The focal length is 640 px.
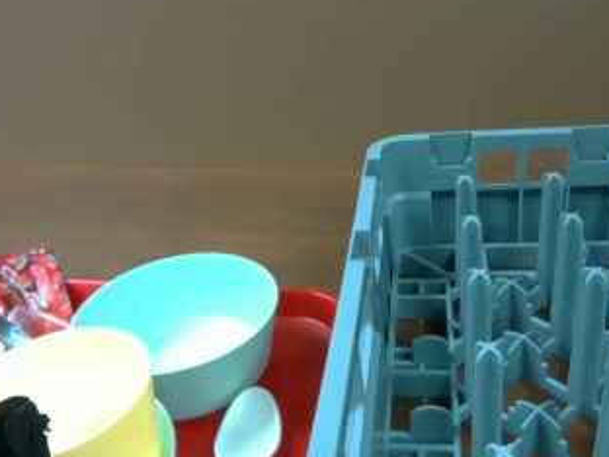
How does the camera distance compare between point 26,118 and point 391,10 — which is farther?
point 26,118

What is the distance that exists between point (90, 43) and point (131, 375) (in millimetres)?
500

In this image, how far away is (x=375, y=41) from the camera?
580mm

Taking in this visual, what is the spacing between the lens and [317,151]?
2.139ft

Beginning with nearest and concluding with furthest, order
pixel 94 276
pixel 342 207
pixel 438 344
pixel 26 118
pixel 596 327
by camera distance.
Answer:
1. pixel 596 327
2. pixel 438 344
3. pixel 94 276
4. pixel 342 207
5. pixel 26 118

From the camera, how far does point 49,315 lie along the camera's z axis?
452 millimetres

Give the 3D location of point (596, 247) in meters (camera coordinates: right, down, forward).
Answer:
(0.202, 0.013, 0.425)

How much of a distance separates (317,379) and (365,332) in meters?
0.096

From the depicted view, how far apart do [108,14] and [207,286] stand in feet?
1.190

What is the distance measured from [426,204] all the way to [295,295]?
11.2 centimetres

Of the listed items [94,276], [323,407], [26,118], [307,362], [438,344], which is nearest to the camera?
[323,407]

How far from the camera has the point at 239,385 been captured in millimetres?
357

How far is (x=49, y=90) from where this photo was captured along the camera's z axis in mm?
713

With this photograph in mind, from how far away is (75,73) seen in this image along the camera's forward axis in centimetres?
69.3

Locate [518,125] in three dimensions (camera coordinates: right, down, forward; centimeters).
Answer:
(20.1, -9.6, 57.8)

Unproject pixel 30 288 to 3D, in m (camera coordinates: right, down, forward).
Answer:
(-0.199, 0.043, 0.478)

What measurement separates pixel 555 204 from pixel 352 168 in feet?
0.948

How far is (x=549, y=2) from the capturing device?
0.520 m

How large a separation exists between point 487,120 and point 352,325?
15.22 inches

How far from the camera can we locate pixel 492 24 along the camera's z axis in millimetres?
542

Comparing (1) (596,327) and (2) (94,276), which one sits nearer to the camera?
(1) (596,327)

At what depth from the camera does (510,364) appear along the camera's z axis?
1.104ft
